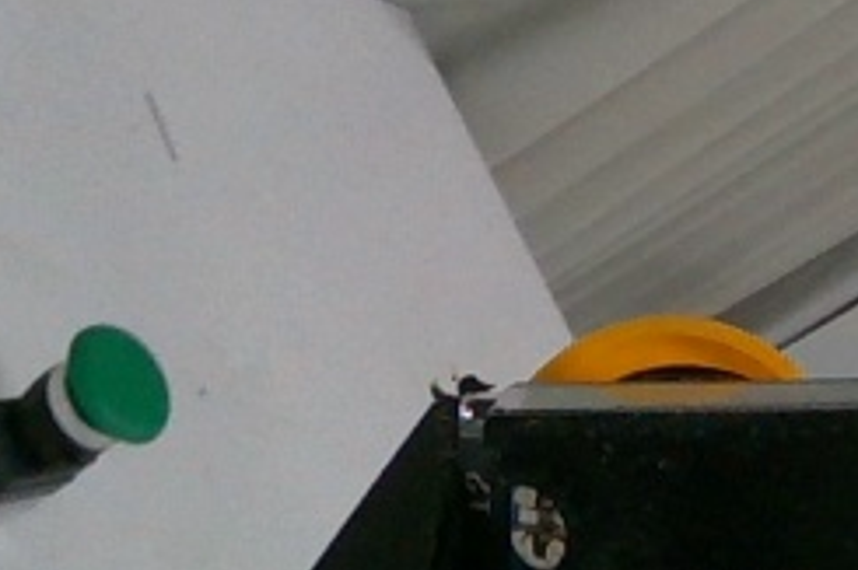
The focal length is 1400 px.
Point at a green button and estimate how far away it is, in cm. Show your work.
Location: (113, 379)
Opposite edges: (119, 330), (119, 438)
Size in pixels = 438 - 330 = 108 px
Real size ~ 3.3 cm
Distance from the camera = focal length * real size / size in pixels = 1400 * 3.3 / 108 = 42.8 cm
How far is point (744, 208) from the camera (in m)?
1.567
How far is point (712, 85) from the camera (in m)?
1.258
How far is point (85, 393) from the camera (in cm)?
39.5
